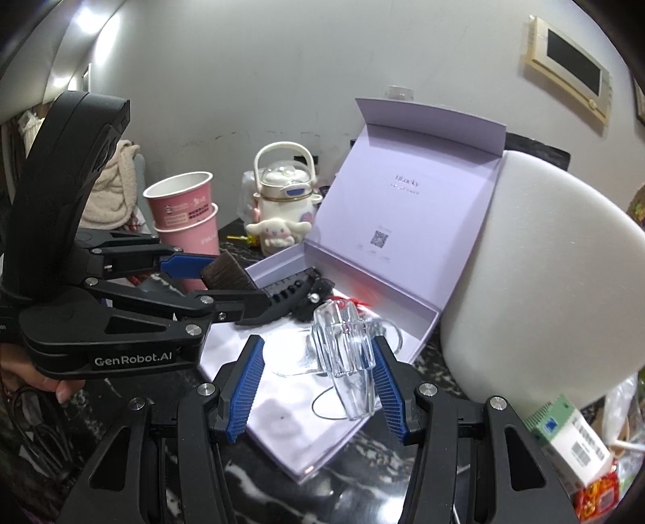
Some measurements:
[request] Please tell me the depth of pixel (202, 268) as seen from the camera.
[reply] Maybe 164 mm.
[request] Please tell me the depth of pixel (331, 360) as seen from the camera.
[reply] Maybe 115 mm.
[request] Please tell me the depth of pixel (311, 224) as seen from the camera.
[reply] Maybe 369 mm.
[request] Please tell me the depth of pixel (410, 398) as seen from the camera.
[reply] Maybe 69 mm.
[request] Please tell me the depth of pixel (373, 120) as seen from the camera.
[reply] Maybe 335 mm.
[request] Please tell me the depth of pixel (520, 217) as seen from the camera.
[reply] Maybe 170 mm.
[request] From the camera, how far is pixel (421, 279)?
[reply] Its depth is about 273 mm.
